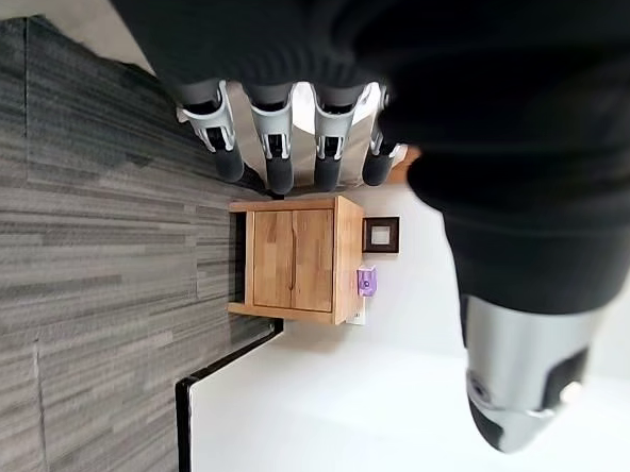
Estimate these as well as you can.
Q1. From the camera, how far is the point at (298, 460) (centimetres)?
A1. Around 81.0 centimetres.

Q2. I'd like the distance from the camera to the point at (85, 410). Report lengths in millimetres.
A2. The point at (85, 410) sits about 719 millimetres away.

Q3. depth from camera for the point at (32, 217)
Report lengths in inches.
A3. About 25.3 inches from the camera.

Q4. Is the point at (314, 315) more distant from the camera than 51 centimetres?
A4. Yes

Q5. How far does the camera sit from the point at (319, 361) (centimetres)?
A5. Maybe 113.2 centimetres.

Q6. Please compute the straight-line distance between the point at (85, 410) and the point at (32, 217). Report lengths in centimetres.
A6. About 42.4 centimetres apart.

